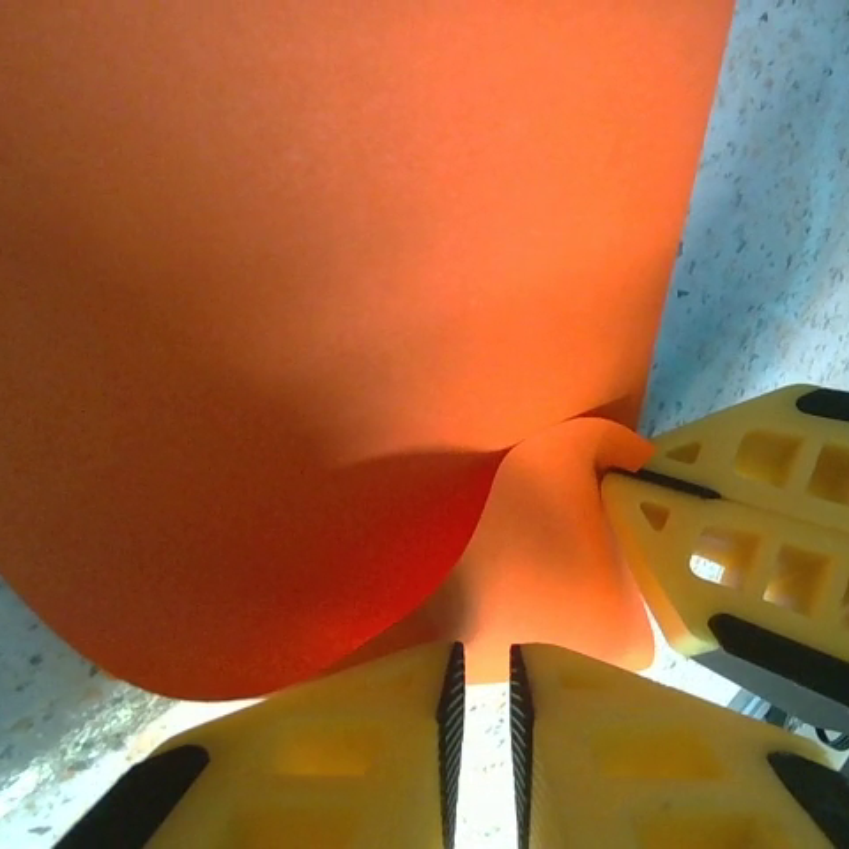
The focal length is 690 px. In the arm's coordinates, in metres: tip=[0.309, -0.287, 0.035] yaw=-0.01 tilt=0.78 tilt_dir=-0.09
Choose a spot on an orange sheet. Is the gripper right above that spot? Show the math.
Orange sheet: at (262, 264)
Where the gripper would land: (385, 590)
Gap right in the picture: about -0.012 m
Gap up in the picture: about 0.054 m
Picture right, in the arm's axes = (cos(yaw), sin(yaw)) = (cos(-0.01), sin(-0.01)) = (1.000, -0.010)
Picture up, in the arm's axes = (-sin(yaw), cos(yaw)) = (0.010, 1.000)
Move = gap right * picture right + gap up * picture up = -0.012 * (1.000, -0.010) + 0.054 * (0.010, 1.000) = (-0.011, 0.054) m
Goal = tip + move = (0.309, -0.287) + (-0.011, 0.054) = (0.298, -0.233) m
Distance to move = sqrt((-0.011)^2 + 0.054^2) = 0.055 m
Lined up (within 0.02 m)? 0.055 >= 0.02, so no
